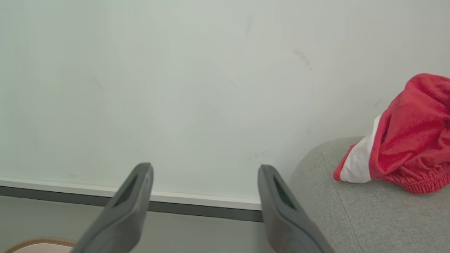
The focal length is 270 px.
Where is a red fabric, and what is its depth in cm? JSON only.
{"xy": [439, 137], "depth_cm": 27.2}
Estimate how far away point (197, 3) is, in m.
0.474
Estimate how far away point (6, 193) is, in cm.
79.6
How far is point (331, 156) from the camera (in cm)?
39.7
